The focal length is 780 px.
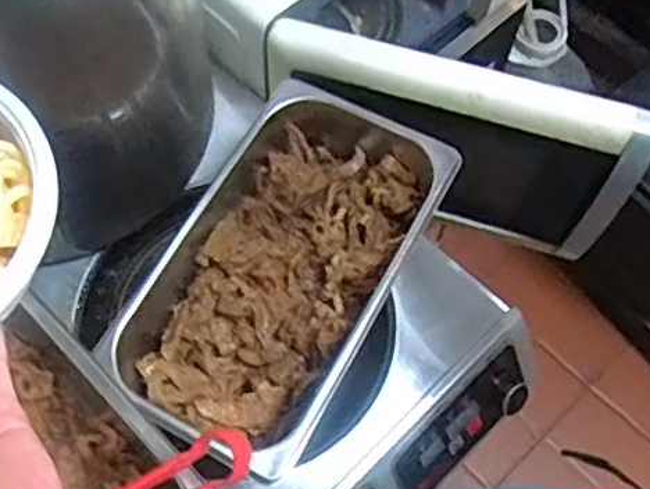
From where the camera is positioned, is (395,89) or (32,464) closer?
(32,464)

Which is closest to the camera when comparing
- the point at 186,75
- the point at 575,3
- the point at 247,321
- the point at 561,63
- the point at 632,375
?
the point at 247,321

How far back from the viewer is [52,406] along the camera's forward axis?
0.64 metres

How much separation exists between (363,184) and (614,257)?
3.148 feet

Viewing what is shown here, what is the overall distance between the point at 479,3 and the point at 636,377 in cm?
86.6

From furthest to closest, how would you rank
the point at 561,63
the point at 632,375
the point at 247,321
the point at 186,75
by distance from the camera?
1. the point at 632,375
2. the point at 561,63
3. the point at 186,75
4. the point at 247,321

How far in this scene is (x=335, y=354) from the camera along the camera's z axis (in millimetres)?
616

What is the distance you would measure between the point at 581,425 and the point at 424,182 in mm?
1029

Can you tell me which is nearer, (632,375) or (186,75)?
(186,75)

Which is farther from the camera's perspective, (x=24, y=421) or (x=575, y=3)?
(x=575, y=3)

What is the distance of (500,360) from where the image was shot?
709 mm

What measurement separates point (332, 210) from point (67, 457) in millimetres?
303

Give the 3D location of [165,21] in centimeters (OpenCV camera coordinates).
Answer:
(-12.6, -17.7, 61.9)

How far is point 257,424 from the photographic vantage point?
622 millimetres

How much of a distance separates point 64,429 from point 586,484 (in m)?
1.12

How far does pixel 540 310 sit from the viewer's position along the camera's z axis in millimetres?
1566

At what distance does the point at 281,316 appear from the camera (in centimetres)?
64.0

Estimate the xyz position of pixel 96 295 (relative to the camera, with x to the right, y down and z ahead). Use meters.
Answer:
(-0.209, 0.046, 0.702)

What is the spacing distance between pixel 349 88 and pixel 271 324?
0.780 ft

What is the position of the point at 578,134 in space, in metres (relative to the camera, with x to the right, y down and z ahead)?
(0.221, -0.096, 0.699)

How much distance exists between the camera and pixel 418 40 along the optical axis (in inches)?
41.56

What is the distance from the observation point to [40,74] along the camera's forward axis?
540 mm

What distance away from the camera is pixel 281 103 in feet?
2.21
